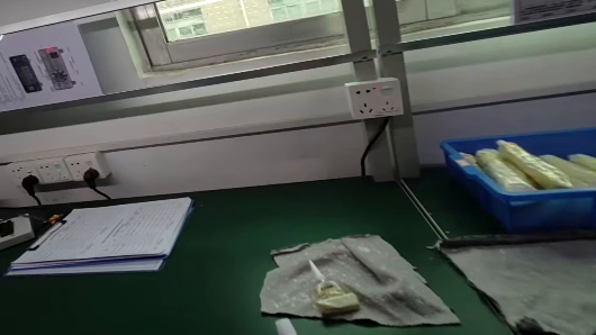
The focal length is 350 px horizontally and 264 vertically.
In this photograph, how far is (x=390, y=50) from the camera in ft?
2.075

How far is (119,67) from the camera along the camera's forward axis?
67.9 cm

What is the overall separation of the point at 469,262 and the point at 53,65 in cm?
83.7

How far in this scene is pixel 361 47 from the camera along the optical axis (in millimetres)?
625

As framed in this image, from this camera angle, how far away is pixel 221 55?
0.754m

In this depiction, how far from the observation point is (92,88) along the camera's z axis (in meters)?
0.640

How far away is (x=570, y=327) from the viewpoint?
46.1 centimetres

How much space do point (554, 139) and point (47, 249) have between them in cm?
98.9

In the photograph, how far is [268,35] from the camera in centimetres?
74.4

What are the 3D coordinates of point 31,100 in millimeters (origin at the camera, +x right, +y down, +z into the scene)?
(-578, -183, 653)

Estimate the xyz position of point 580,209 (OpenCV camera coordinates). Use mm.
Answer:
(363, 63, 573)

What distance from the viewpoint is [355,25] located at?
0.601 m

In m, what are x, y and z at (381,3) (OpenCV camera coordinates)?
(0.147, -0.372, 0.585)

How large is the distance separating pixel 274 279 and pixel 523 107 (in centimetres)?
68.5

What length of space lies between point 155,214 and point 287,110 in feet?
1.345

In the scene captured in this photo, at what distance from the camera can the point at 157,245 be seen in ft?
2.118
